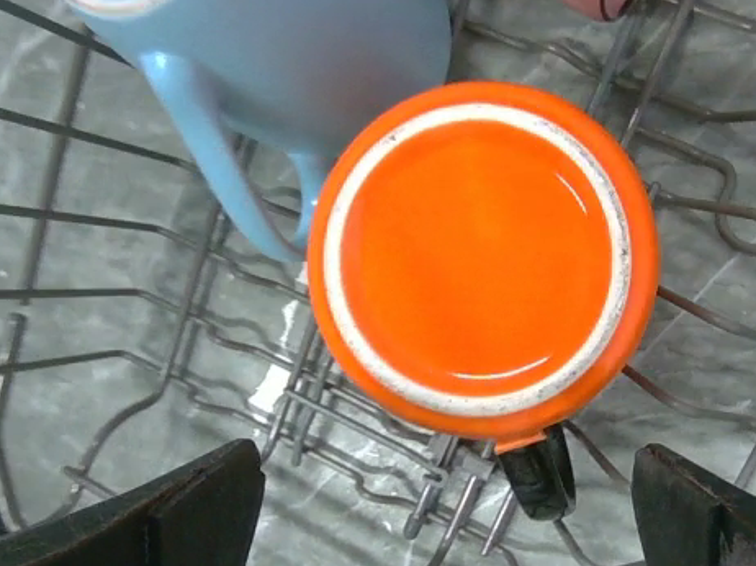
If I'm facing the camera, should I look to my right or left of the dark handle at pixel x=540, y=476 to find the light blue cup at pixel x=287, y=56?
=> right
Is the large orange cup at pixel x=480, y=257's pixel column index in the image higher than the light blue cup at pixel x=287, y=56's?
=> yes
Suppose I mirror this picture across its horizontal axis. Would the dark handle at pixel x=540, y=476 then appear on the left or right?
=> right
